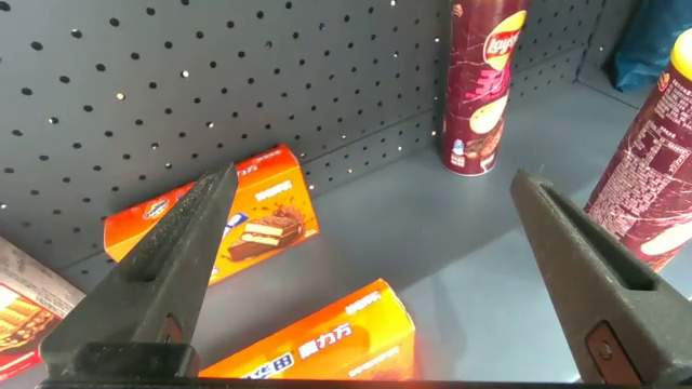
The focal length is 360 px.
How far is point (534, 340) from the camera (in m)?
0.29
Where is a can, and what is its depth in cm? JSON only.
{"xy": [489, 21], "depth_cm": 29.6}
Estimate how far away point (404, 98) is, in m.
0.38
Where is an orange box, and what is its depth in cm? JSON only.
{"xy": [273, 220], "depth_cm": 34.4}
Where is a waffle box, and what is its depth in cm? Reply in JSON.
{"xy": [39, 297], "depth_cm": 28.8}
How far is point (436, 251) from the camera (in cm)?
35.3
